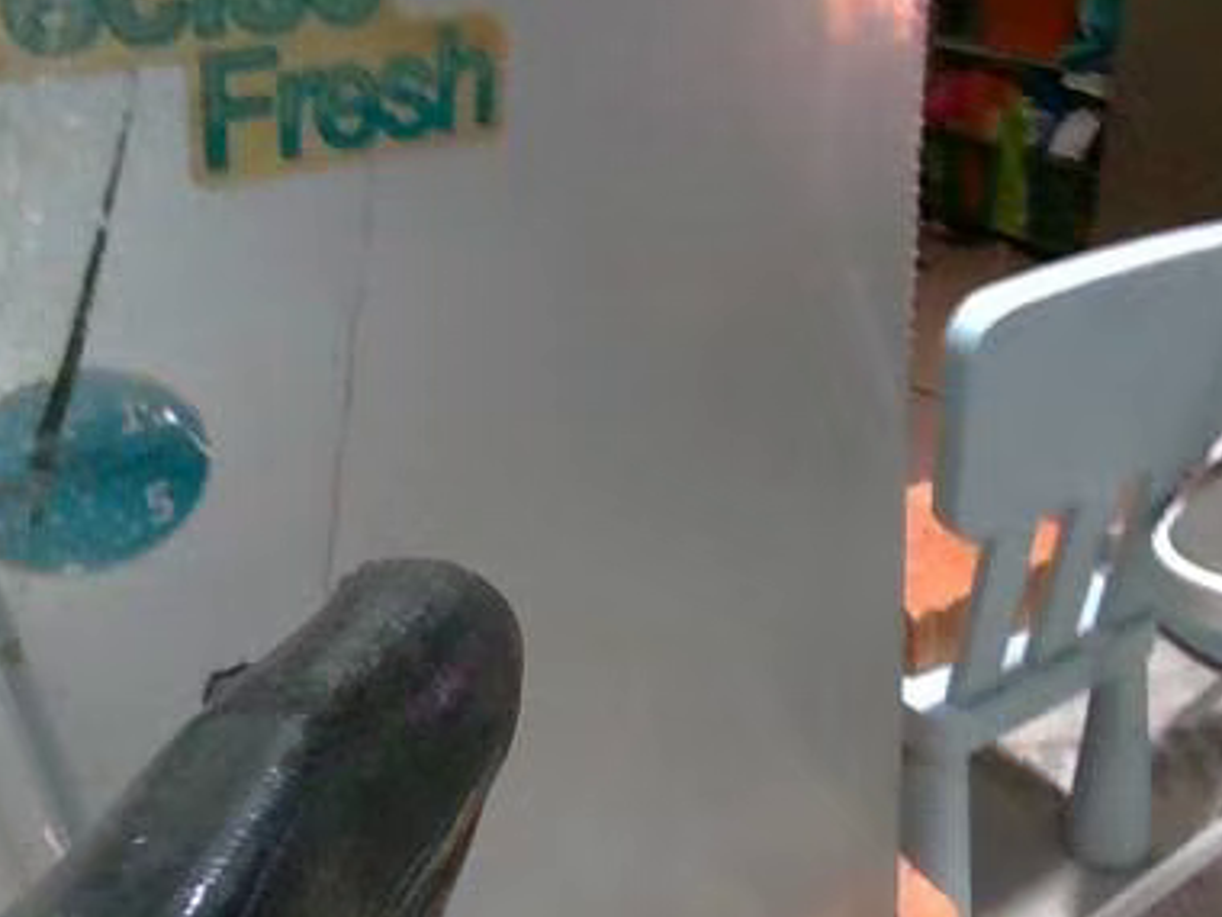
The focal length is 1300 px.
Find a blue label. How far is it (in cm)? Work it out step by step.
Location: (88, 497)
Edge pixels: (71, 396), (108, 566)
Size in pixels = sqrt((108 - 71)^2 + (566 - 396)^2) = 174 px
True size: about 5.5 cm
Distance = focal length * true size / size in pixels = 1300 * 5.5 / 174 = 41.1 cm
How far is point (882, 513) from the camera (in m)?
0.682
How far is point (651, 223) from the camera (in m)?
0.507
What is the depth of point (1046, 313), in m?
0.787
